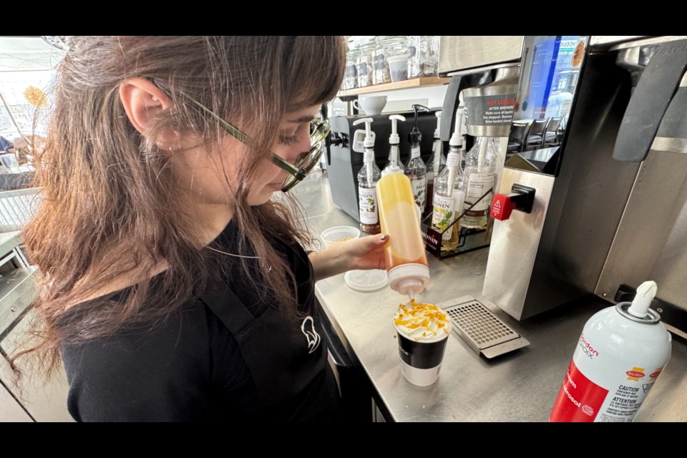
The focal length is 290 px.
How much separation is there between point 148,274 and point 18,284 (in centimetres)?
155

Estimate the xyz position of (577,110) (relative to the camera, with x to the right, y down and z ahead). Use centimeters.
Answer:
(41, -21, 50)

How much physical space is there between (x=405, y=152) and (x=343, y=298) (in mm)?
720

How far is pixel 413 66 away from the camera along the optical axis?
1205 millimetres

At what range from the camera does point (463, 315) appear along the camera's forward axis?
741 mm

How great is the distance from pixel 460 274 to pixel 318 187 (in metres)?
1.30

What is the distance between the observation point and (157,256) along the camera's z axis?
46cm

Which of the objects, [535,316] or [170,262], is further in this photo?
[535,316]

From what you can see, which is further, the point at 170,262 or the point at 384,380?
the point at 384,380

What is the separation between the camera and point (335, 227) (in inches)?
50.9

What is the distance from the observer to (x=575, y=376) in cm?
42

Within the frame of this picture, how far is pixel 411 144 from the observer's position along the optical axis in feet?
3.56

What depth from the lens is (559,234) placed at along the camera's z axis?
2.00 feet

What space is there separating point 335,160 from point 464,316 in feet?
2.94

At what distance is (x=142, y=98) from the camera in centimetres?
41

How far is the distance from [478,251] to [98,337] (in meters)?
1.09

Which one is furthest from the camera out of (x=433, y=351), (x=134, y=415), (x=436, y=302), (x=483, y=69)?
(x=436, y=302)

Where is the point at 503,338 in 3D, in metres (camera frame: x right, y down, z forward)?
(0.36, 0.25, 0.65)

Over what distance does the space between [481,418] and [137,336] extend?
0.58m

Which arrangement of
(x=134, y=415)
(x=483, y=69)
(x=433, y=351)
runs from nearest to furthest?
(x=134, y=415)
(x=433, y=351)
(x=483, y=69)

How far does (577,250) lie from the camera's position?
650mm

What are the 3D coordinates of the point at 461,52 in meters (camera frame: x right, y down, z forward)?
(0.28, -0.42, 0.69)
